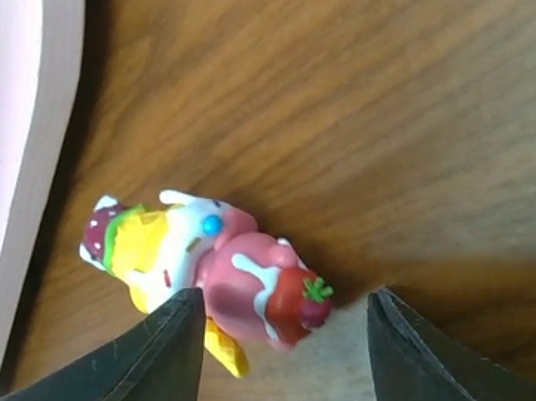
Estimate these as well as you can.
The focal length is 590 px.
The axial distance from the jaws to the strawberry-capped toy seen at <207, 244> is 1.2 centimetres.
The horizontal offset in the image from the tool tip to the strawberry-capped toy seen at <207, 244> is 2.0 centimetres left.
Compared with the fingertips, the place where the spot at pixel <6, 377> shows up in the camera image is lower.
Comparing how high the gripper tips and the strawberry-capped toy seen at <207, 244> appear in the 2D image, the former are lower.
